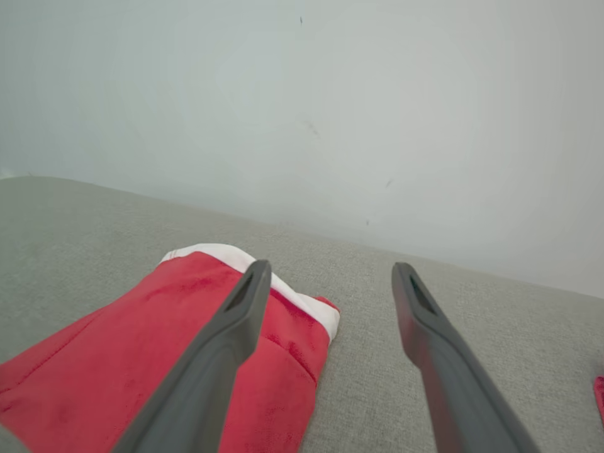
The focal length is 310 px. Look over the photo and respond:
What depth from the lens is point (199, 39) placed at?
50.3 cm

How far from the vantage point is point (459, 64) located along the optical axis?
1.261 ft

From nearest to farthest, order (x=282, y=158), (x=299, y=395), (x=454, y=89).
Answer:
(x=299, y=395)
(x=454, y=89)
(x=282, y=158)

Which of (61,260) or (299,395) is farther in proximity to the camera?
(61,260)

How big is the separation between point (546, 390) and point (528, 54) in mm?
378

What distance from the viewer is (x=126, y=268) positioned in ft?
1.025

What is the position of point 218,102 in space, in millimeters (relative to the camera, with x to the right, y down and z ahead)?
(-144, -214, 545)

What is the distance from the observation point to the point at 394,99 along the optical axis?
437mm

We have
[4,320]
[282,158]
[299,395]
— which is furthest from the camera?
[282,158]

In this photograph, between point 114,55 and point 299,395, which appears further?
point 114,55

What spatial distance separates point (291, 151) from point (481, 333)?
1.336 feet

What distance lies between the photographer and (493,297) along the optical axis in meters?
0.287

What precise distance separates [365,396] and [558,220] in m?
0.437

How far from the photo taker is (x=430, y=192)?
483 millimetres

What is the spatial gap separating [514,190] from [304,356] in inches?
16.68

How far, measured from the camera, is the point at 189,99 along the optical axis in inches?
22.15

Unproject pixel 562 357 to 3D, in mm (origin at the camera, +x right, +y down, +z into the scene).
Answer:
(211, 108, 224)

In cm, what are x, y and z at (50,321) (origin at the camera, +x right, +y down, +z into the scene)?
(-20.2, 7.6, 25.9)

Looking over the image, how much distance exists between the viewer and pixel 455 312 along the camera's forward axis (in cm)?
26.5

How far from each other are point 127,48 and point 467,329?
2.227 ft

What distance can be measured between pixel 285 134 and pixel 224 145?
0.130 m

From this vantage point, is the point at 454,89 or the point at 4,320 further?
the point at 454,89

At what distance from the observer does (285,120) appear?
51.7cm
